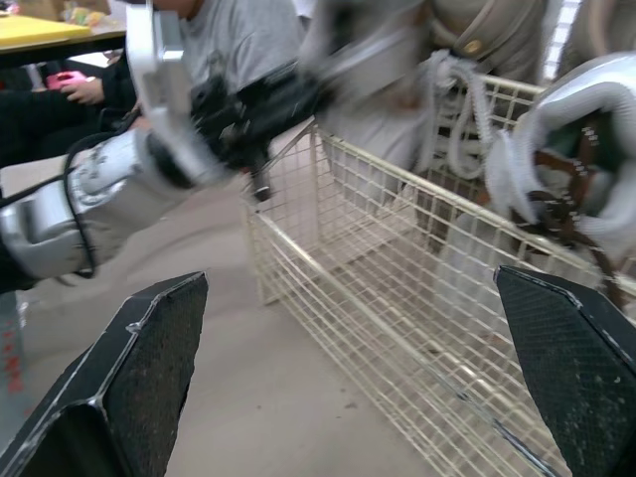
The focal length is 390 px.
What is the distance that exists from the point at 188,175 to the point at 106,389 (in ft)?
0.687

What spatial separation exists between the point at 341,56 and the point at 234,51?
0.727 metres

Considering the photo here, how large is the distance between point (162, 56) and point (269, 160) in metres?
0.087

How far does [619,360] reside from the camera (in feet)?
0.202

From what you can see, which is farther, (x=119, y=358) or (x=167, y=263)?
(x=167, y=263)

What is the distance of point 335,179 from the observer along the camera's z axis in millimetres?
275

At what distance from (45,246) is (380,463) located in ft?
0.843

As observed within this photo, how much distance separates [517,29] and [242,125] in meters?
0.163

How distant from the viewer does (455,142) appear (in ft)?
0.799

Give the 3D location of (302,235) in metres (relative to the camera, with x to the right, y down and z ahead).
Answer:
(-0.016, -0.005, 0.387)

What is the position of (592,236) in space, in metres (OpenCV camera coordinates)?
(0.106, -0.002, 0.149)

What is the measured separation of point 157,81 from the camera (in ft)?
0.633

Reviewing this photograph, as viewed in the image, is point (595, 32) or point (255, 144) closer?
point (595, 32)

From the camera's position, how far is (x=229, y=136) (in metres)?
0.234

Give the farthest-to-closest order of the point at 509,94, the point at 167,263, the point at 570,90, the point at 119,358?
the point at 167,263 > the point at 509,94 > the point at 570,90 > the point at 119,358

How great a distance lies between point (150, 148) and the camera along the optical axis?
0.827 feet

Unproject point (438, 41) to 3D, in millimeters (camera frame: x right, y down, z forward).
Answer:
(70, -116, 224)

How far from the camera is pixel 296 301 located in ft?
1.063

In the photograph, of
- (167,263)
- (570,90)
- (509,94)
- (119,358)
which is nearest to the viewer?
(119,358)

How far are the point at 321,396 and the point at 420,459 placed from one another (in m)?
0.071

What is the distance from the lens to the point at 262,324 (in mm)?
306

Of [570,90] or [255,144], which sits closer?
[570,90]

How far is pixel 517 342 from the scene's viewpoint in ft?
0.300
